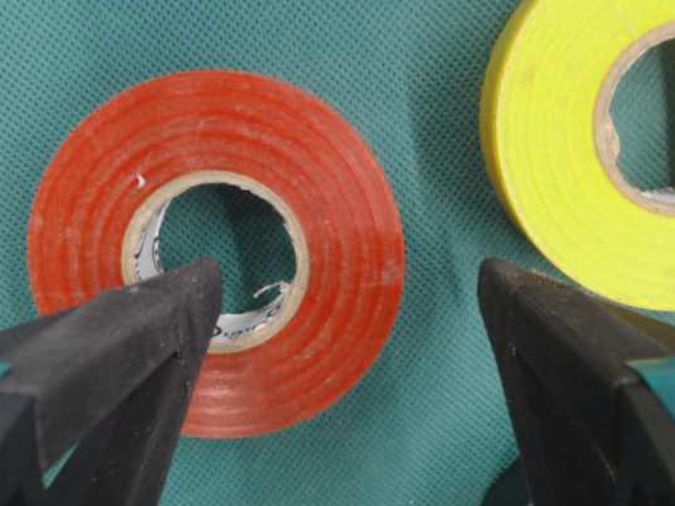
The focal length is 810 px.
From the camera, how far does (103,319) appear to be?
11.9 cm

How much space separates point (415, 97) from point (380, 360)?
5.9 cm

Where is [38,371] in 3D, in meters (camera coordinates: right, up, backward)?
(-0.036, -0.014, -0.097)

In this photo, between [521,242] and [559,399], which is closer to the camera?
[559,399]

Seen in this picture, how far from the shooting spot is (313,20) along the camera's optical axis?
16.8cm

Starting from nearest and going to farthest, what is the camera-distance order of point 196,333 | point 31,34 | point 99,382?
point 99,382
point 196,333
point 31,34

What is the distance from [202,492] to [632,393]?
0.399ft

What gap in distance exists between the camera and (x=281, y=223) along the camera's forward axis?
0.577 ft

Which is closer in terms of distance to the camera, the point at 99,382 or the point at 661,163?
the point at 99,382

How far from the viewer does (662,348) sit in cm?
10.7

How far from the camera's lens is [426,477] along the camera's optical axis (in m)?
0.188

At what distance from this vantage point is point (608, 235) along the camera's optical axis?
15.8 centimetres

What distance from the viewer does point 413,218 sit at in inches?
6.94

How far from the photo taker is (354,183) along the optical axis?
0.511 feet

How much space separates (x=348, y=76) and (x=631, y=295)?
73 mm

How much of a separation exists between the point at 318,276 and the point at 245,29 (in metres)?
0.054

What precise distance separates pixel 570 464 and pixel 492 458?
6.1 cm

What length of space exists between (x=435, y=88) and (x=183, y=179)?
5.6cm

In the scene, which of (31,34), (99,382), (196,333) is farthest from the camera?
(31,34)

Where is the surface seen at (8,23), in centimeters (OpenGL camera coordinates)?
(-6.9, 4.8, -16.9)

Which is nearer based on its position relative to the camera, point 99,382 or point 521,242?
point 99,382

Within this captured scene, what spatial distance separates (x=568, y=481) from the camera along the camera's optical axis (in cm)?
12.6

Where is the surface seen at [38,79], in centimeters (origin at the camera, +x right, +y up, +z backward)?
(-6.4, 3.7, -17.2)
